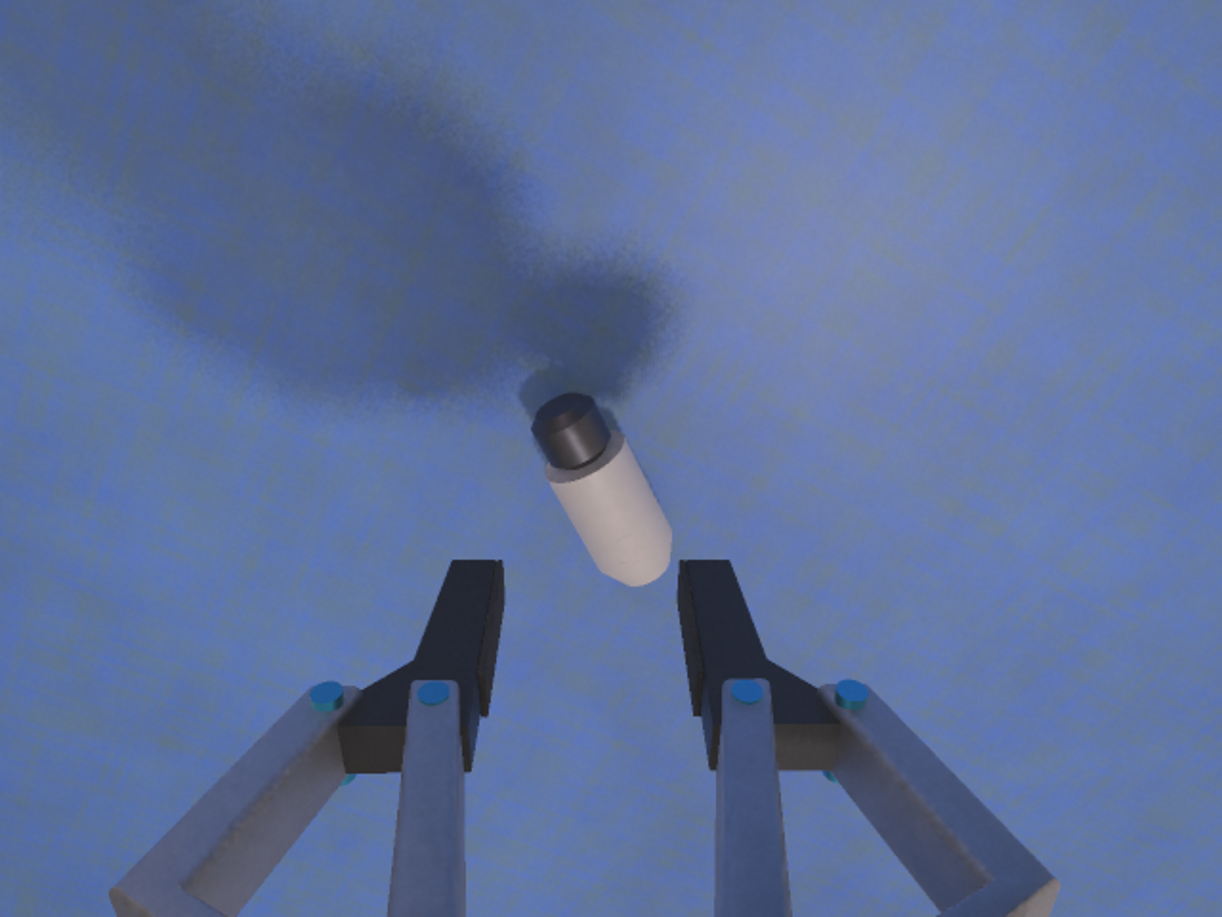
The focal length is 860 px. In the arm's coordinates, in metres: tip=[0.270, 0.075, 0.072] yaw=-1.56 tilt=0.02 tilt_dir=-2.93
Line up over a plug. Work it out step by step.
Plug: at (602, 490)
Going straight down, the gripper lands at: (590, 479)
Gap right in the picture ≈ 0.002 m
Gap up in the picture ≈ -0.003 m
Picture right, in the arm's axes = (cos(yaw), sin(yaw)) = (cos(-1.56), sin(-1.56)) = (0.011, -1.000)
Picture up, in the arm's axes = (-sin(yaw), cos(yaw)) = (1.000, 0.011)
Move = gap right × picture right + gap up × picture up = 0.002 × (0.011, -1.000) + (-0.003) × (1.000, 0.011) = (-0.003, -0.002) m
New position = tip + move = (0.270, 0.075) + (-0.003, -0.002) = (0.267, 0.073) m
Length of the move = √((-0.003)² + (-0.002)²) = 0.004 m
Lined up before the move (within 0.02 m)? 0.004 < 0.02, so yes
